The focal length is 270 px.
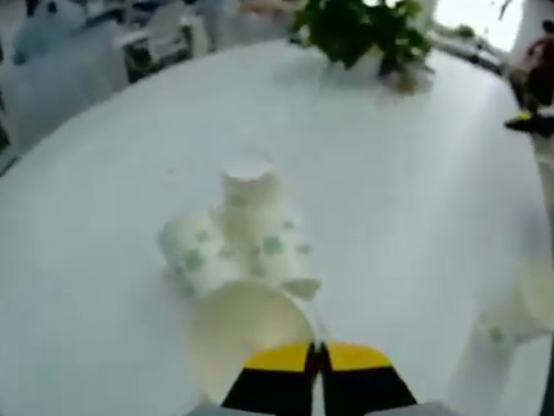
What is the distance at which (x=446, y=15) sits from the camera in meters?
3.297

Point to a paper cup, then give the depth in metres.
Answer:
[247,331], 0.120 metres

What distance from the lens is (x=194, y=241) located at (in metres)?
0.242

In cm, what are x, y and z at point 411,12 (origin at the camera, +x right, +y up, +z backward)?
(33.5, 53.8, -52.3)

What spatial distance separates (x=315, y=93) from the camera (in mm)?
627

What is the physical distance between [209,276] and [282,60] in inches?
33.80

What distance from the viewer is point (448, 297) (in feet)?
0.821

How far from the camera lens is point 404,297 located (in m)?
0.257

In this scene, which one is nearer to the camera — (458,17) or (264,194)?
(264,194)

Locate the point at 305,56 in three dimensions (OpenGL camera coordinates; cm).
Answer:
(9.1, 56.7, -90.3)

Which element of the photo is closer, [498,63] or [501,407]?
[501,407]

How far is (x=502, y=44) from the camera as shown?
9.121ft

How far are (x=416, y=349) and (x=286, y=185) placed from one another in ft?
0.880

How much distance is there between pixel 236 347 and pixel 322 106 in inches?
21.72

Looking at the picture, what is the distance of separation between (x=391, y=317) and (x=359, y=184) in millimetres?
203

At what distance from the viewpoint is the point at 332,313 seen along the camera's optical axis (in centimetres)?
25.1

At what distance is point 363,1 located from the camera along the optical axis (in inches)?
20.47

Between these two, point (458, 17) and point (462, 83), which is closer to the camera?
point (462, 83)

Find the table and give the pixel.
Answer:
[410,180]
